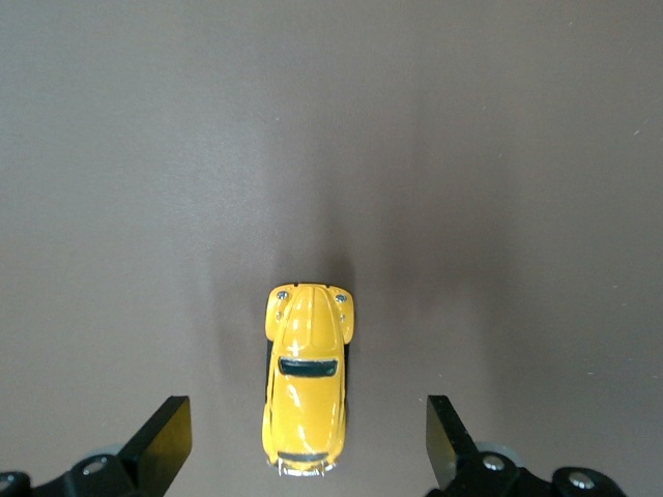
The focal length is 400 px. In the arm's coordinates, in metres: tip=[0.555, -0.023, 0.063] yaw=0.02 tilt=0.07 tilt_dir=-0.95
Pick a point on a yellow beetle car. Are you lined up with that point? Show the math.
Yellow beetle car: at (309, 323)
Going straight down, the gripper lands at: (310, 367)
Error right in the image ≈ -0.001 m
Error up in the image ≈ 0.021 m
Image right, in the arm's axes = (cos(yaw), sin(yaw)) = (cos(0.02), sin(0.02)) = (1.000, 0.020)
Image up, in the arm's axes = (-sin(yaw), cos(yaw)) = (-0.020, 1.000)
Move = error right × image right + error up × image up = -0.001 × (1.000, 0.020) + 0.021 × (-0.020, 1.000) = (-0.001, 0.021) m
Target = tip + move = (0.555, -0.023) + (-0.001, 0.021) = (0.554, -0.002) m
Length of the move = √((-0.001)² + 0.021²) = 0.021 m
Lined up (within 0.02 m)? 0.021 ≥ 0.02, so no
